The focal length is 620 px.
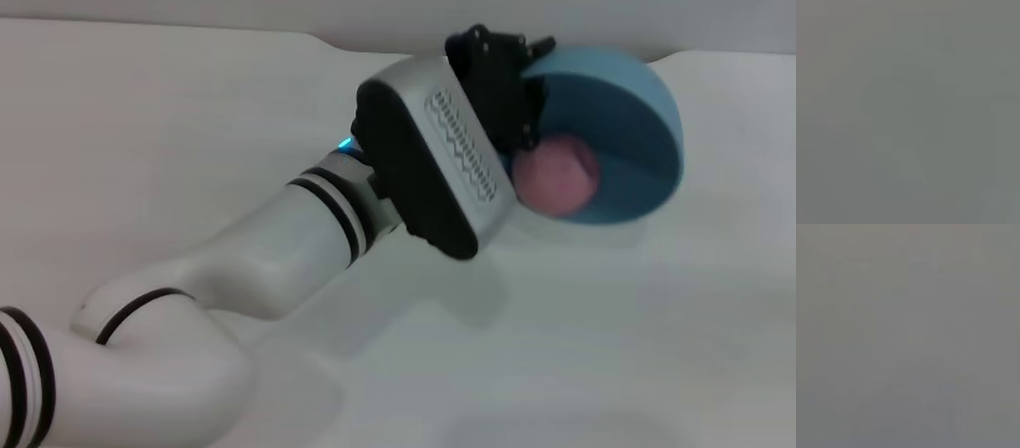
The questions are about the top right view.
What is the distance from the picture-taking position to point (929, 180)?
0.495 m

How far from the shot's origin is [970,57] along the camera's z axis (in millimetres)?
560

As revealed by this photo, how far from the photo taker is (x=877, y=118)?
48.3 centimetres

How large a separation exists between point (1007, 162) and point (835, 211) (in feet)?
0.593

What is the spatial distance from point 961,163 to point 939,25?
12.1 cm

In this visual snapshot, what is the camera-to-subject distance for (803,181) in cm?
43.1

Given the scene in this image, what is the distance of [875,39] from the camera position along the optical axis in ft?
1.653

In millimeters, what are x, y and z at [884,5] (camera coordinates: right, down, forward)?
(-19, -87, 519)

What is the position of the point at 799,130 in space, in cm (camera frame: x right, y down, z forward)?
(-7.7, 1.3, 44.1)

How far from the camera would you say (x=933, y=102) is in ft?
1.708

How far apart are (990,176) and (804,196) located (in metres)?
0.178

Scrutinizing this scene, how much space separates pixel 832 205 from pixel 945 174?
4.34 inches

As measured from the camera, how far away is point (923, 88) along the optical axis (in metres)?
0.519

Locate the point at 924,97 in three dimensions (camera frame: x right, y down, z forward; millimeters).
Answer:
(13, -12, 517)

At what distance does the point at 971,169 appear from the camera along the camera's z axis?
525 mm

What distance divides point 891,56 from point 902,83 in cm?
2.3

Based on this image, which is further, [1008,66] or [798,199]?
[1008,66]

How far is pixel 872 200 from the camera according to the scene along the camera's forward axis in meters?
0.458

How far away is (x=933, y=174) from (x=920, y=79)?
0.264ft
